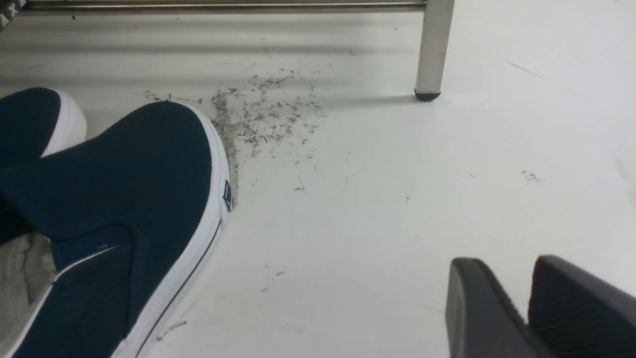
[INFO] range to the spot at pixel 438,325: 23.6 centimeters
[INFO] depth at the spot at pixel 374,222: 28.8 centimeters
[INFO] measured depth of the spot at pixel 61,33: 50.0 centimeters
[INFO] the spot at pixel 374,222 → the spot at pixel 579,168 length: 15.2 centimeters
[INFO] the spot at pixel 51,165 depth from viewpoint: 21.1 centimeters
